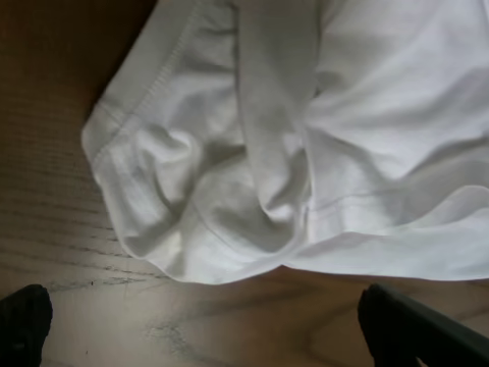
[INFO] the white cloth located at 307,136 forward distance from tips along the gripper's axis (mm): 110
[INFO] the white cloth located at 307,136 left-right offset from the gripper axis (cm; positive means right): 6
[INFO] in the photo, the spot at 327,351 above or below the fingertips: below
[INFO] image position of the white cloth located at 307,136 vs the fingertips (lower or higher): higher
